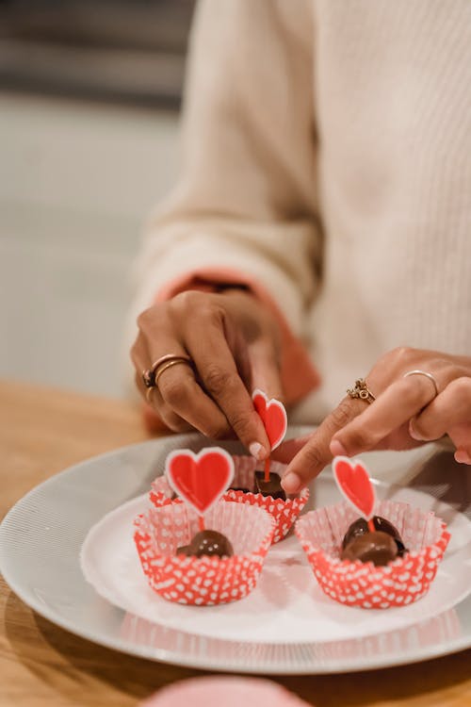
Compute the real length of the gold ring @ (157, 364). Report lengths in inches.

1.0

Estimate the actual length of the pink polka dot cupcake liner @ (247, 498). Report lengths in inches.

2.9

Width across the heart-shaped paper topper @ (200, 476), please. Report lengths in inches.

1.2

